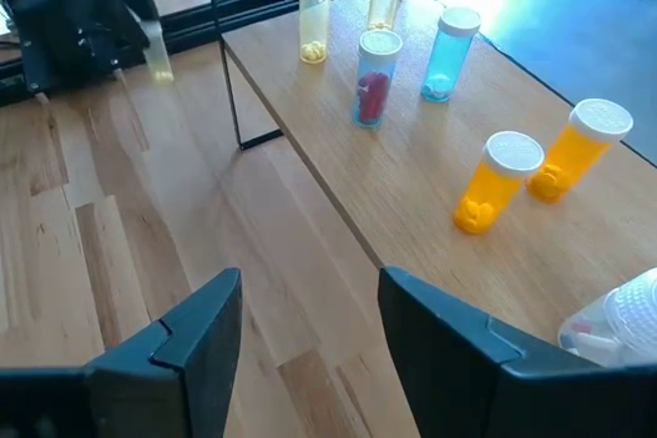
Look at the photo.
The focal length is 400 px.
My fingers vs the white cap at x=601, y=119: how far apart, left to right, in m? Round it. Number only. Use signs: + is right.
+0.15
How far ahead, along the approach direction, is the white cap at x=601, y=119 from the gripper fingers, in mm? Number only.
112
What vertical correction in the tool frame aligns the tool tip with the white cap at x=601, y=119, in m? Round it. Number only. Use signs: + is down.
-0.03
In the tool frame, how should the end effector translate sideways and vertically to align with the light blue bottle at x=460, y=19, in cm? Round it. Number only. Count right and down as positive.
[+11, -8]
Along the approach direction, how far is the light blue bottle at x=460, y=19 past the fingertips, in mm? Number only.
189
